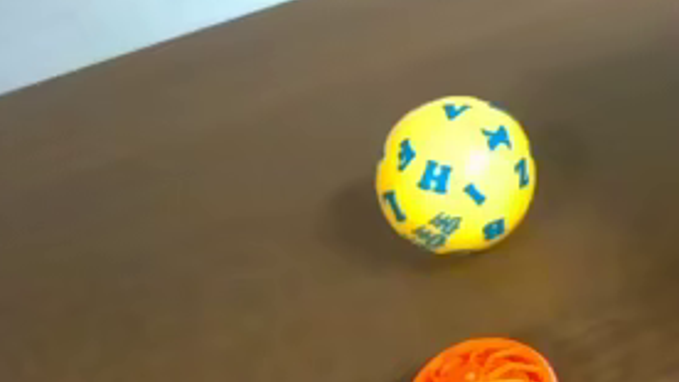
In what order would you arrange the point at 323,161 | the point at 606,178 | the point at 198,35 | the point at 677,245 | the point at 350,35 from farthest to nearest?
the point at 198,35
the point at 350,35
the point at 323,161
the point at 606,178
the point at 677,245

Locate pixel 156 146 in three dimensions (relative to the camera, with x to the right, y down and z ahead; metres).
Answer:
(-0.107, -0.026, 0.508)

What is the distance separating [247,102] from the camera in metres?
0.52

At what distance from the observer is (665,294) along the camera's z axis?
290mm

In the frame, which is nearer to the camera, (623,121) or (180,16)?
(623,121)

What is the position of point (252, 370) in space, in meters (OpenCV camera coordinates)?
(-0.035, 0.074, 0.334)

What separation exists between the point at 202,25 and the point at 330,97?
185mm

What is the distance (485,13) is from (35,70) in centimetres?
34.3

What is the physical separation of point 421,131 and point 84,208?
24.4 cm

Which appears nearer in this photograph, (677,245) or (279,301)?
(677,245)

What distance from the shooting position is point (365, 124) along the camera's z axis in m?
0.45

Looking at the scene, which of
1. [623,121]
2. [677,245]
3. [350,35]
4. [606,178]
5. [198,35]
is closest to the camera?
[677,245]

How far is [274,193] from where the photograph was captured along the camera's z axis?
429 millimetres

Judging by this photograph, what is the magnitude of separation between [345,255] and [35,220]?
8.18 inches

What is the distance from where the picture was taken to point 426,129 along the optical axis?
1.022ft

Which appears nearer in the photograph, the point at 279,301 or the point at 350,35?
the point at 279,301

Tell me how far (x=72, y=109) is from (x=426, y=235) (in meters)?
0.35

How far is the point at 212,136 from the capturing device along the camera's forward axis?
0.50m

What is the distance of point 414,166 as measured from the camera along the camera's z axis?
0.31 m

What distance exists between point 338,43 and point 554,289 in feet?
0.93

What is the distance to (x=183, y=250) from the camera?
41.6cm

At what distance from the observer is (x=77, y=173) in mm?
514

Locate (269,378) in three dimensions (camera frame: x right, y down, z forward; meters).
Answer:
(-0.027, 0.076, 0.327)
